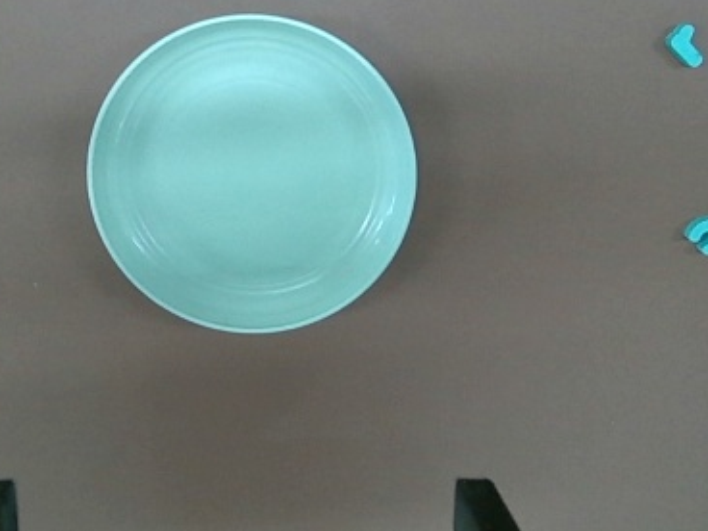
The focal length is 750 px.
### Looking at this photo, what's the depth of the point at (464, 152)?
The camera's distance to the point at (464, 152) comes out to 47.5 cm.

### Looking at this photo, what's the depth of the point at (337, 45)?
The camera's distance to the point at (337, 45) comes out to 41.5 cm.

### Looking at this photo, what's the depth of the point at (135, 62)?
The camera's distance to the point at (135, 62) comes out to 40.3 cm.

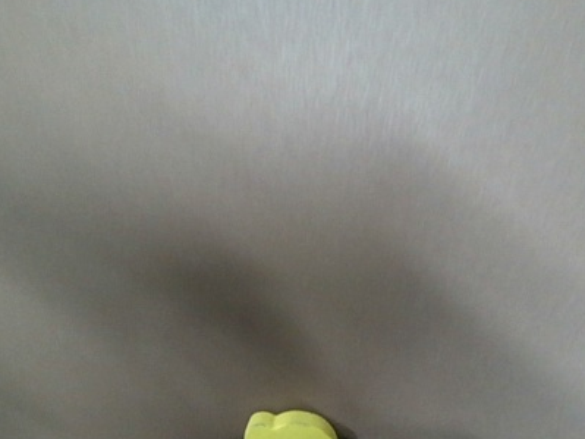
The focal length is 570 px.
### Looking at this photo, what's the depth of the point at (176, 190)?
The camera's distance to the point at (176, 190) comes out to 14.5 cm.

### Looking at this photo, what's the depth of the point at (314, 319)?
The camera's distance to the point at (314, 319) comes out to 14.9 cm.

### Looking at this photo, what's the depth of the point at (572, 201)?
The camera's distance to the point at (572, 201) comes out to 14.1 cm.

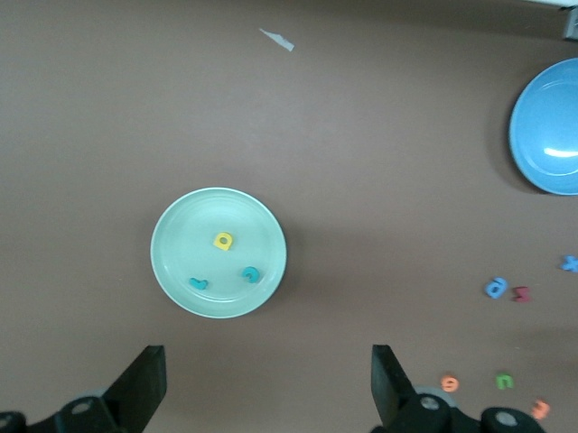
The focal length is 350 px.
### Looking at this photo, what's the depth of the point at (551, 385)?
The camera's distance to the point at (551, 385) comes out to 59.7 cm.

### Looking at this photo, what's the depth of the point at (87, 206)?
The camera's distance to the point at (87, 206) comes out to 51.8 cm.

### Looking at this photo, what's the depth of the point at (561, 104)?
The camera's distance to the point at (561, 104) comes out to 52.4 cm.

